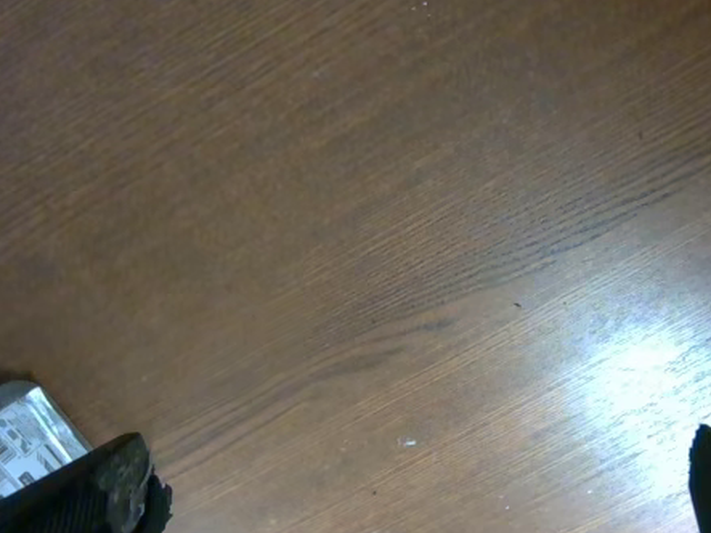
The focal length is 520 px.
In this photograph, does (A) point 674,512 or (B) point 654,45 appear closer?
(B) point 654,45

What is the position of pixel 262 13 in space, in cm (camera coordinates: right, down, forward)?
(-5.1, -13.9, 29.3)

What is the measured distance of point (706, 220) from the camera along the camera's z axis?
309 millimetres

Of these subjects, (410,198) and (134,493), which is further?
(410,198)

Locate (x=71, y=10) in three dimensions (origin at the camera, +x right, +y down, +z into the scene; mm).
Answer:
(-153, -138, 296)

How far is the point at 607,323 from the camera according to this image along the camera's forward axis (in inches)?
12.77

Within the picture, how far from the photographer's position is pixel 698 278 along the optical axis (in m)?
0.317

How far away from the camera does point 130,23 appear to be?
296 mm

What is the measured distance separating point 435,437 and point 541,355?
8.9cm

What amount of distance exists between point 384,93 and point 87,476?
0.860ft

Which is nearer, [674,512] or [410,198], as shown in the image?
[410,198]

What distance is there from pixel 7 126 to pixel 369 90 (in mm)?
205

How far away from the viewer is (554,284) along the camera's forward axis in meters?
0.320

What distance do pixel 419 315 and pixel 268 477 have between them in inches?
5.88

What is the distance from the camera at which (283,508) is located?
355 mm

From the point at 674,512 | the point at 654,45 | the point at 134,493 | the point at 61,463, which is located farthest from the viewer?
the point at 674,512

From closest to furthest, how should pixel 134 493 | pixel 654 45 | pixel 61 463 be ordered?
pixel 134 493 → pixel 654 45 → pixel 61 463

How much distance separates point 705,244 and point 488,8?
0.199m

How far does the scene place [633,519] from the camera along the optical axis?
0.353 meters

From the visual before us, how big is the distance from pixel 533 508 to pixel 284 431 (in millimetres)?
182

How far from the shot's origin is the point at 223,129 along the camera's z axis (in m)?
0.306

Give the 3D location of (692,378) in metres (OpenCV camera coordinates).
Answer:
(0.228, 0.076, 0.330)

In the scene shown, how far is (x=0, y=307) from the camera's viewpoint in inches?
13.00
